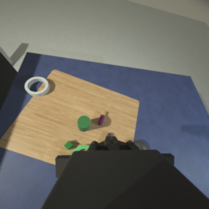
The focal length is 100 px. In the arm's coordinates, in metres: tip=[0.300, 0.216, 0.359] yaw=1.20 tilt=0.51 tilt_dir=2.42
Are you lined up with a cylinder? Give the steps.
Cylinder: at (83, 123)
Spot straight below the gripper: (91, 146)
Error right in the picture ≈ -0.041 m
Error up in the picture ≈ 0.080 m
Picture right, in the arm's axes = (cos(yaw), sin(yaw)) = (cos(1.20), sin(1.20)) = (0.362, 0.932)
Picture up, in the arm's axes = (-sin(yaw), cos(yaw)) = (-0.932, 0.362)
Move = error right · picture right + error up · picture up = -0.041 · (0.362, 0.932) + 0.080 · (-0.932, 0.362) = (-0.089, -0.009) m
Goal = tip + move = (0.300, 0.216) + (-0.089, -0.009) = (0.211, 0.207) m
Distance to move = √((-0.089)² + (-0.009)²) = 0.089 m
Lined up (within 0.02 m)? 0.089 ≥ 0.02, so no
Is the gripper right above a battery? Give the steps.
Battery: at (101, 118)
Spot straight below the gripper: (91, 146)
Error right in the picture ≈ 0.040 m
Error up in the picture ≈ 0.118 m
Picture right, in the arm's axes = (cos(yaw), sin(yaw)) = (cos(1.20), sin(1.20)) = (0.362, 0.932)
Picture up, in the arm's axes = (-sin(yaw), cos(yaw)) = (-0.932, 0.362)
Move = error right · picture right + error up · picture up = 0.040 · (0.362, 0.932) + 0.118 · (-0.932, 0.362) = (-0.095, 0.080) m
Goal = tip + move = (0.300, 0.216) + (-0.095, 0.080) = (0.205, 0.296) m
Distance to move = √((-0.095)² + 0.080²) = 0.124 m
Lined up (within 0.02 m)? 0.124 ≥ 0.02, so no
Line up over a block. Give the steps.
Block: at (68, 145)
Spot straight below the gripper: (91, 146)
Error right in the picture ≈ -0.095 m
Error up in the picture ≈ 0.005 m
Picture right, in the arm's axes = (cos(yaw), sin(yaw)) = (cos(1.20), sin(1.20)) = (0.362, 0.932)
Picture up, in the arm's axes = (-sin(yaw), cos(yaw)) = (-0.932, 0.362)
Move = error right · picture right + error up · picture up = -0.095 · (0.362, 0.932) + 0.005 · (-0.932, 0.362) = (-0.039, -0.087) m
Goal = tip + move = (0.300, 0.216) + (-0.039, -0.087) = (0.261, 0.129) m
Distance to move = √((-0.039)² + (-0.087)²) = 0.095 m
Lined up to begin with (within 0.02 m)? 0.095 ≥ 0.02, so no
